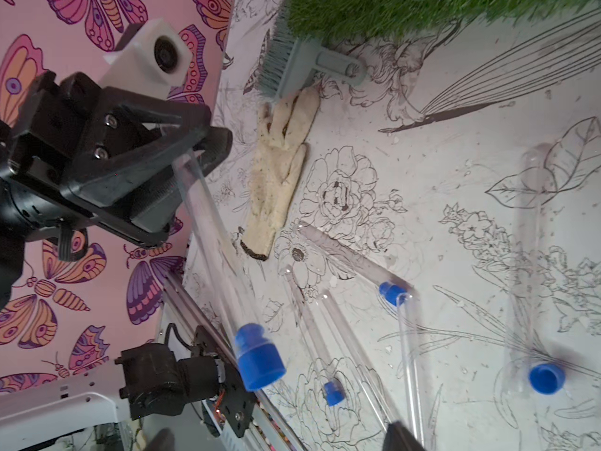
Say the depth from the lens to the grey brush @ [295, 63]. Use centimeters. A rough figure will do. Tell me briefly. It's about 40 cm away.
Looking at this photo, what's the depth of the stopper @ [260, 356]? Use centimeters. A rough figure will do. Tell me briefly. Roughly 12 cm.
